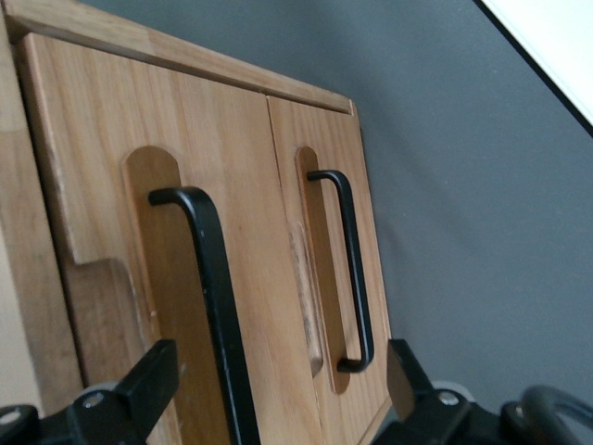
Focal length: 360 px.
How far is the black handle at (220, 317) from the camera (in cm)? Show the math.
Physical size ≈ 10.7 cm
Endpoints: (176, 188), (256, 420)
Apparent size = √((256 - 176)² + (420 - 188)²) = 245 px
Distance = focal length · physical size / apparent size = 360 · 10.7 / 245 = 15.7 cm
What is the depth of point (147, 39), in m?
0.171
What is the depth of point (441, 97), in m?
0.343
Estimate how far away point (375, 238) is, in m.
0.392
